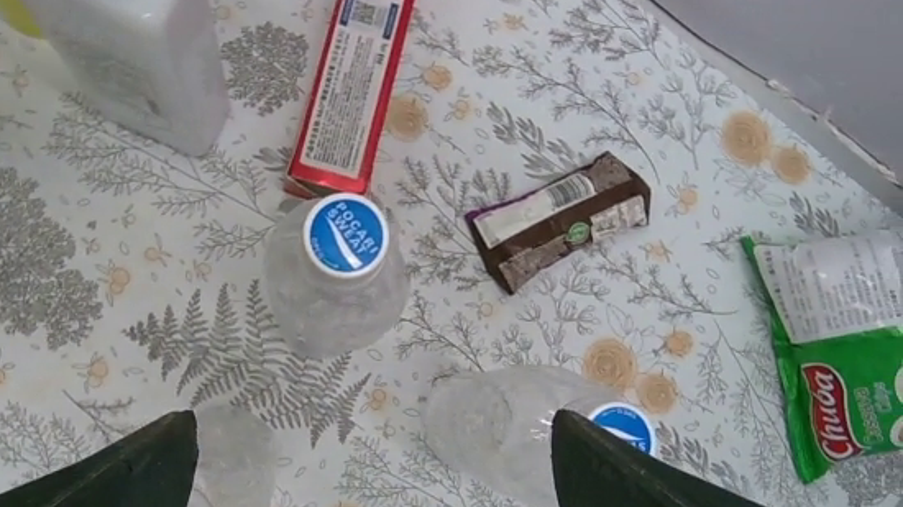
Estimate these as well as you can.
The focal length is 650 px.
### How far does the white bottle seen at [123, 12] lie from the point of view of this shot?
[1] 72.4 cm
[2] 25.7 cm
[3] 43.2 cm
2

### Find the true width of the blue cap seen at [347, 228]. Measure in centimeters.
2.8 cm

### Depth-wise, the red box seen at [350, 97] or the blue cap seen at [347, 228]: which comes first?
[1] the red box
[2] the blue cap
2

